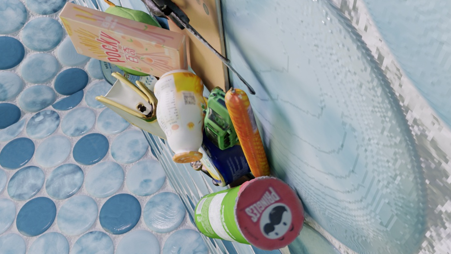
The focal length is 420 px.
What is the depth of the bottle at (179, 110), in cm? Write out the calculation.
Opposite edges: (177, 70), (186, 163)
Physical span parallel to the image plane ≈ 11.3 cm
Span in pixels = √((186 - 177)² + (163 - 70)²) = 93 px
Depth = focal length × physical span / span in pixels = 420 × 11.3 / 93 = 51.0 cm
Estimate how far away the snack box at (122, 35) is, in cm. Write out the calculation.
Opposite edges: (60, 20), (187, 56)
Physical span parallel to the image plane ≈ 16.7 cm
Span in pixels = √((187 - 60)² + (56 - 20)²) = 132 px
Depth = focal length × physical span / span in pixels = 420 × 16.7 / 132 = 53.1 cm
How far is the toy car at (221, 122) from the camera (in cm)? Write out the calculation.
Opposite edges: (213, 89), (229, 148)
Physical span parallel to the image plane ≈ 6.8 cm
Span in pixels = √((229 - 213)² + (148 - 89)²) = 61 px
Depth = focal length × physical span / span in pixels = 420 × 6.8 / 61 = 46.8 cm
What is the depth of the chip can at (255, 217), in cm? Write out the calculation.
Opposite edges: (193, 216), (304, 216)
Physical span parallel to the image plane ≈ 13.9 cm
Span in pixels = 304 - 193 = 111 px
Depth = focal length × physical span / span in pixels = 420 × 13.9 / 111 = 52.6 cm
